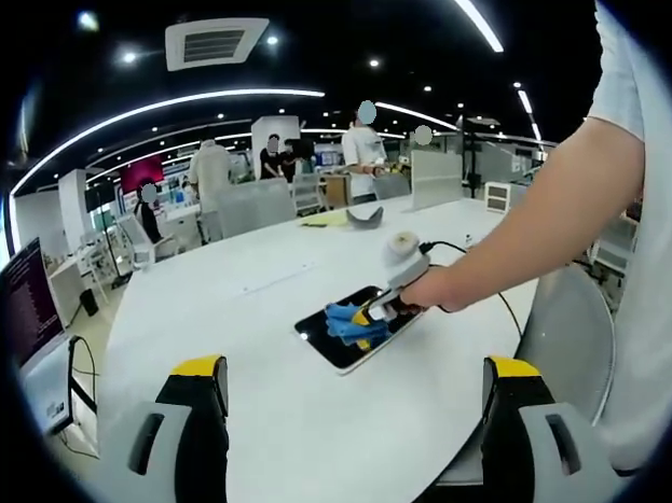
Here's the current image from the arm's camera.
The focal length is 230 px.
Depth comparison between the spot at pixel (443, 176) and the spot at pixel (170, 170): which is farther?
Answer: spot at pixel (170, 170)
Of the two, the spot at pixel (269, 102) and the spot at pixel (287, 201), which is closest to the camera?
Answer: spot at pixel (287, 201)
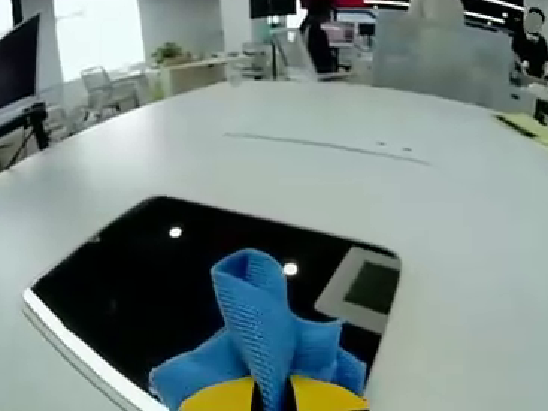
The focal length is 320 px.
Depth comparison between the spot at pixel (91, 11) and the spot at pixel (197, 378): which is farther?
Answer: spot at pixel (91, 11)
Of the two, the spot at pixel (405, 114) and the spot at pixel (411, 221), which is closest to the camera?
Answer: spot at pixel (411, 221)
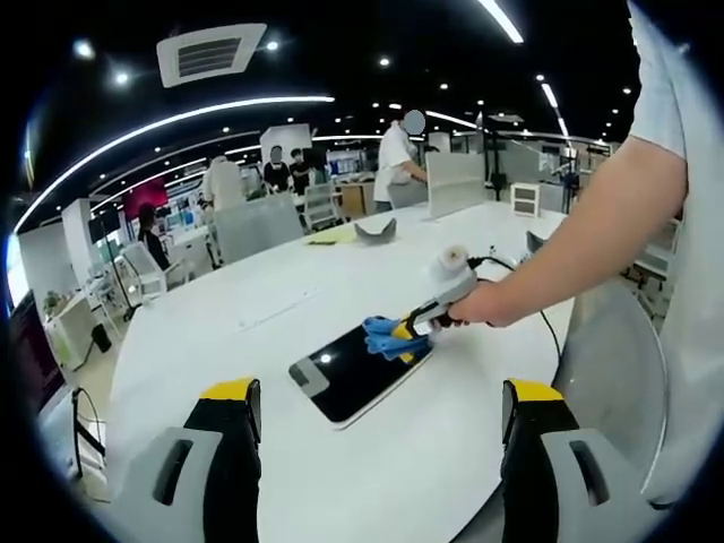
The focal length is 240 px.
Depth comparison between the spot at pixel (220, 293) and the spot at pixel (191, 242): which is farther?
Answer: spot at pixel (191, 242)
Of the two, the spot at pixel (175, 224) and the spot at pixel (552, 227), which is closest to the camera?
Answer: spot at pixel (552, 227)
